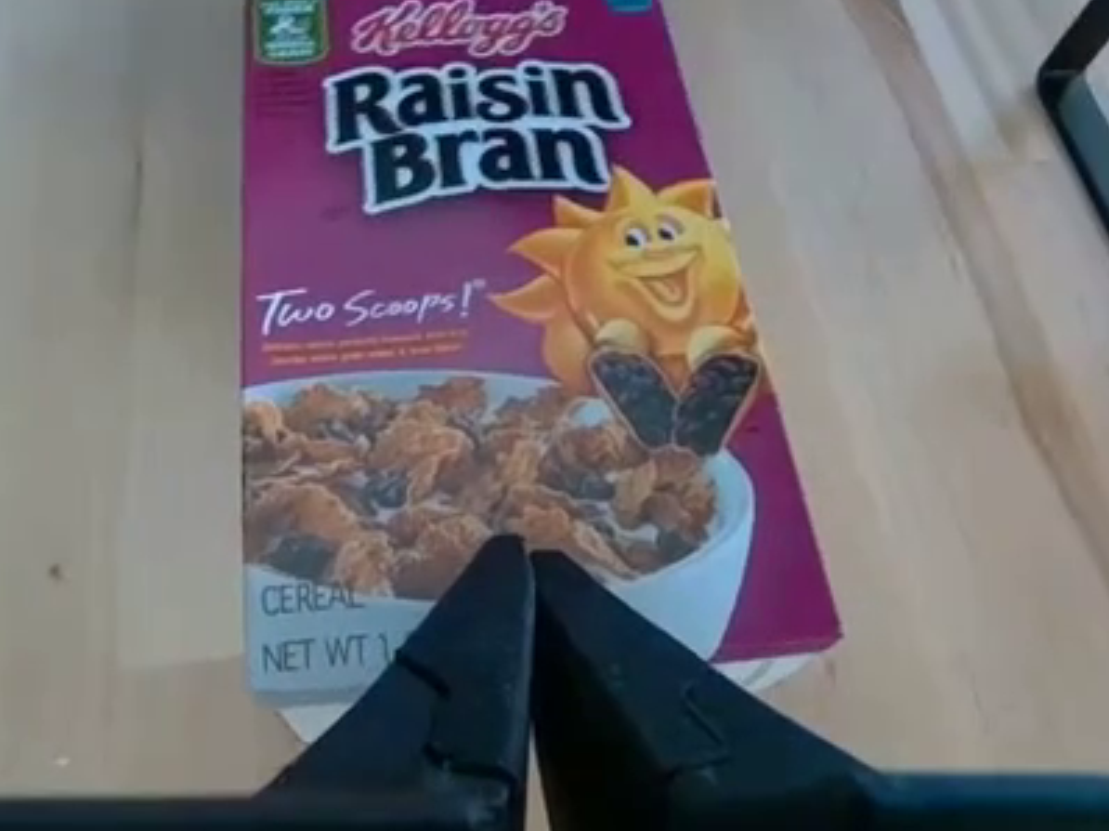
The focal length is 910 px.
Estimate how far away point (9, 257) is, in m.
0.183
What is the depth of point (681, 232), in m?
0.129
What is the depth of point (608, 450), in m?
0.116
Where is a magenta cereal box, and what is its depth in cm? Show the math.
Pixel: (505, 375)
Opposite edges: (242, 351), (747, 301)
Size in the image = √((747 - 242)² + (351 - 301)²) = 507 px
True size ≈ 7.0 cm
Distance = focal length × true size / size in the image = 910 × 7.0 / 507 = 12.6 cm
